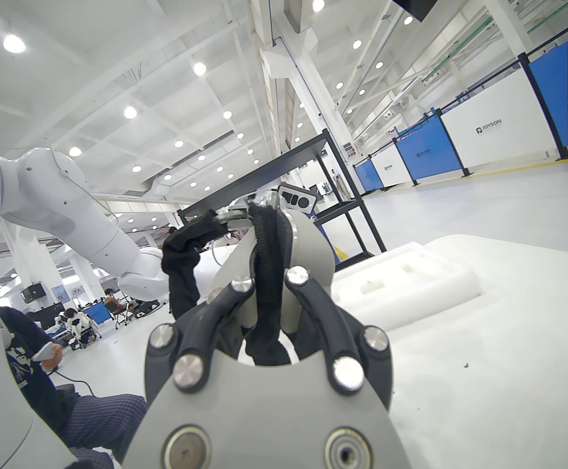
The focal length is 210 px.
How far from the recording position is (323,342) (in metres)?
0.068

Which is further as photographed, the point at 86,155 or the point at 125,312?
the point at 86,155

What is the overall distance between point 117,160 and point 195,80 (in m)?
2.990

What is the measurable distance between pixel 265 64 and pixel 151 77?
222.8 centimetres

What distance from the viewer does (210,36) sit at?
383.3cm

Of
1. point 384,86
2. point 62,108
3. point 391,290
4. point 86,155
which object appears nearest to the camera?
point 391,290

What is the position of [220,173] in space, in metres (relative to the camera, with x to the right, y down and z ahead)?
(-1.839, -1.752, 6.955)

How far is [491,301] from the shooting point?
285mm

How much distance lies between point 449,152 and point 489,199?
139.2 cm

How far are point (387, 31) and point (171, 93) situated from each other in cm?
470.4

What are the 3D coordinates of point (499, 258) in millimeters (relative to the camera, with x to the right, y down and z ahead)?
(404, 56, 350)

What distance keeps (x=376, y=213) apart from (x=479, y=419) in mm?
3600

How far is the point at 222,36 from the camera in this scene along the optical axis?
12.715ft

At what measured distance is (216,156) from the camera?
22.012 feet

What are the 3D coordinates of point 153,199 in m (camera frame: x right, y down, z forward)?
(-3.909, -0.887, 6.732)

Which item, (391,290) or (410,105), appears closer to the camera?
(391,290)

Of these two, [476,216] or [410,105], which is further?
[410,105]

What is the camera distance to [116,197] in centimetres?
616.2

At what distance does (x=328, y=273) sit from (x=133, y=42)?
526.8cm

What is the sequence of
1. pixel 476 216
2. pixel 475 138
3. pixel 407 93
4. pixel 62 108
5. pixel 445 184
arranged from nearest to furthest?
pixel 476 216
pixel 475 138
pixel 445 184
pixel 62 108
pixel 407 93

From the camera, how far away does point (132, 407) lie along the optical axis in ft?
2.223

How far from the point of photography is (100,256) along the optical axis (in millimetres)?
415

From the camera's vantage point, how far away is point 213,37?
3831mm
